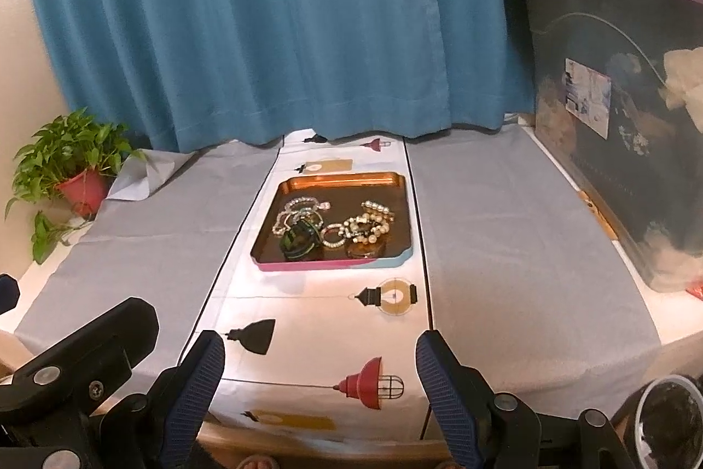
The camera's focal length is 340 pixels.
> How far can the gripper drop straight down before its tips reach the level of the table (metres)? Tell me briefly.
The tips are 0.234 metres up.
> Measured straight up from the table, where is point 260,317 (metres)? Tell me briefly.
It's 0.000 metres up.
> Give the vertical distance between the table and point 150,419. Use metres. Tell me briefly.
It's 0.275 metres up.
